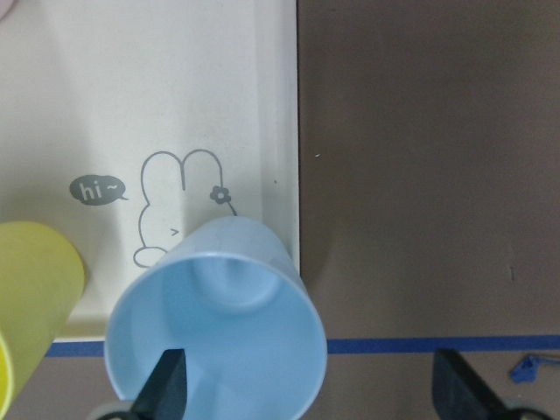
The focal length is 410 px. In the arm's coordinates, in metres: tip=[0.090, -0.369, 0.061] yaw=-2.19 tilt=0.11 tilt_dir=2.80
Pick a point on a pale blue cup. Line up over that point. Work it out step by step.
Pale blue cup: pixel (219, 332)
Going straight down, the gripper lands at: (313, 357)
Gap right in the picture ≈ -0.043 m
Gap up in the picture ≈ -0.011 m (measured in the arm's xy plane; from this camera angle, the point appears above the landing spot)
Picture right, in the arm's axes = (cos(yaw), sin(yaw)) = (cos(-2.19), sin(-2.19)) = (-0.580, -0.814)
Picture up, in the arm's axes = (-sin(yaw), cos(yaw)) = (0.814, -0.580)
Move = gap right × picture right + gap up × picture up = -0.043 × (-0.580, -0.814) + (-0.011) × (0.814, -0.580) = (0.016, 0.041) m
New position = tip + move = (0.090, -0.369) + (0.016, 0.041) = (0.106, -0.328) m
Distance to move = √(0.016² + 0.041²) = 0.044 m
Lined up to begin with (within 0.02 m)? 0.044 ≥ 0.02, so no
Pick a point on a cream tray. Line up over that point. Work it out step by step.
Cream tray: pixel (219, 95)
Going straight down, the gripper lands at: (313, 357)
Gap right in the picture ≈ -0.038 m
Gap up in the picture ≈ 0.104 m
Picture right, in the arm's axes = (cos(yaw), sin(yaw)) = (cos(-2.19), sin(-2.19)) = (-0.580, -0.814)
Picture up, in the arm's axes = (-sin(yaw), cos(yaw)) = (0.814, -0.580)
Move = gap right × picture right + gap up × picture up = -0.038 × (-0.580, -0.814) + 0.104 × (0.814, -0.580) = (0.107, -0.029) m
New position = tip + move = (0.090, -0.369) + (0.107, -0.029) = (0.197, -0.398) m
Distance to move = √(0.107² + (-0.029)²) = 0.111 m
Lined up to begin with (within 0.02 m)? 0.111 ≥ 0.02, so no
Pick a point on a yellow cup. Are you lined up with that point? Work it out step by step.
Yellow cup: pixel (34, 288)
Going straight down, the gripper lands at: (313, 357)
Gap right in the picture ≈ -0.113 m
Gap up in the picture ≈ 0.028 m
Picture right, in the arm's axes = (cos(yaw), sin(yaw)) = (cos(-2.19), sin(-2.19)) = (-0.580, -0.814)
Picture up, in the arm's axes = (-sin(yaw), cos(yaw)) = (0.814, -0.580)
Move = gap right × picture right + gap up × picture up = -0.113 × (-0.580, -0.814) + 0.028 × (0.814, -0.580) = (0.088, 0.076) m
New position = tip + move = (0.090, -0.369) + (0.088, 0.076) = (0.178, -0.293) m
Distance to move = √(0.088² + 0.076²) = 0.116 m
Lined up (within 0.02 m)? 0.116 ≥ 0.02, so no
